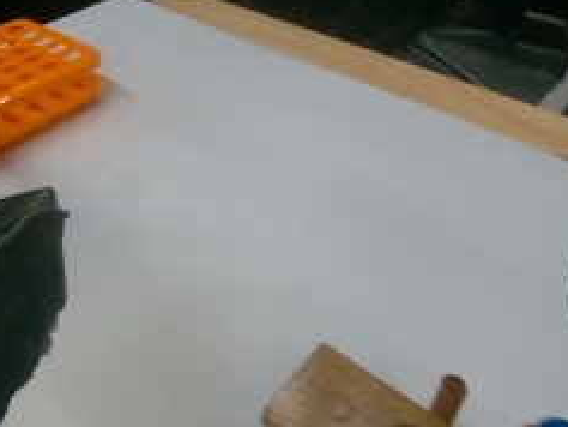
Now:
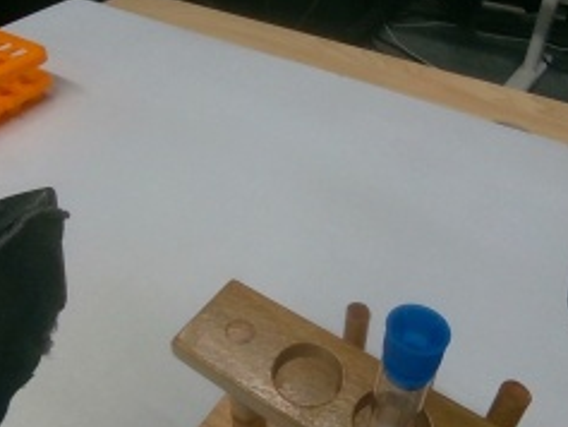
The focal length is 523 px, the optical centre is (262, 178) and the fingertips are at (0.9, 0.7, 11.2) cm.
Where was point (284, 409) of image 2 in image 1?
out of view
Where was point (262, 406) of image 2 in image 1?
out of view
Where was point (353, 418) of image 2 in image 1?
out of view
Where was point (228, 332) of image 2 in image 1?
[324, 406]
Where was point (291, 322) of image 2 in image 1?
[391, 400]
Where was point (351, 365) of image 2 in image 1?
out of view
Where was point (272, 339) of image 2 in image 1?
[371, 419]
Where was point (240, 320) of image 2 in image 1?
[336, 393]
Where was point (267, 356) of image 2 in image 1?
out of view
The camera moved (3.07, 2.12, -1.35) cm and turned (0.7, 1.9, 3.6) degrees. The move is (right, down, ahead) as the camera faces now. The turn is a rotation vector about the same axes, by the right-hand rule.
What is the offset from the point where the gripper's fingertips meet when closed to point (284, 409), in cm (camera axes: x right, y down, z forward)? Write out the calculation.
Match in image 1: out of view, so can't triangulate
Depth ≈ 16.0 cm
Right of the camera = (x − centre x) × depth ÷ focal length = (284 − 262) × 16.0 ÷ 523 = 0.7 cm
Down from the camera = (y − centre y) × depth ÷ focal length = (409 − 178) × 16.0 ÷ 523 = 7.1 cm
Offset = (right, down, depth) − fingertips = (0.7, 7.1, 16.0) − (0.9, 0.7, 11.2) = (-0.2, 6.4, 4.8) cm
If I closed now, would that point be between the fingertips? no
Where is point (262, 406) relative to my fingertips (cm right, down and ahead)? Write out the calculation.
Match in image 1: out of view, so can't triangulate
Depth ≈ 16.4 cm
Right of the camera = (x − centre x) × depth ÷ focal length = (262 − 262) × 16.4 ÷ 523 = 0.0 cm
Down from the camera = (y − centre y) × depth ÷ focal length = (406 − 178) × 16.4 ÷ 523 = 7.1 cm
Offset = (right, down, depth) − fingertips = (0.0, 7.1, 16.4) − (0.9, 0.7, 11.2) = (-0.9, 6.4, 5.2) cm
If I closed now, would that point be between the fingertips? no
